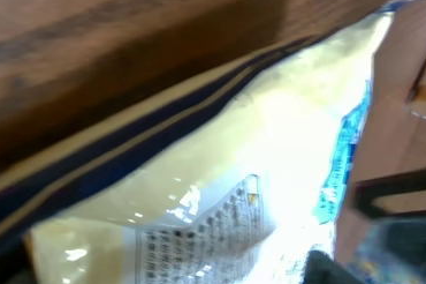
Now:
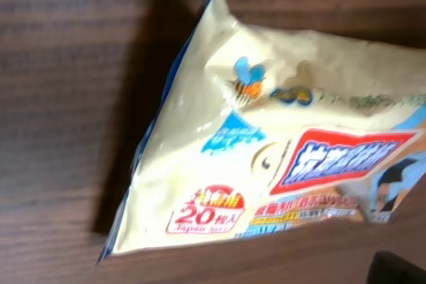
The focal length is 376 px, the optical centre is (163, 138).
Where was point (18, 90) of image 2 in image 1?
out of view
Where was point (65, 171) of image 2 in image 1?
out of view
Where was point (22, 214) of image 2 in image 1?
out of view
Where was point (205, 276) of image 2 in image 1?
out of view
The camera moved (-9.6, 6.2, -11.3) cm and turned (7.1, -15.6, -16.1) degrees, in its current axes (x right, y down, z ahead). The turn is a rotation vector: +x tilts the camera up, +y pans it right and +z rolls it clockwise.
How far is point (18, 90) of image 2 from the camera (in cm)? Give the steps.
In image 1: out of view, so can't triangulate
Estimated depth ≈ 14.4 cm
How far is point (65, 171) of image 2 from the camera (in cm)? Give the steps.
In image 1: out of view, so can't triangulate
Estimated depth ≈ 16.9 cm
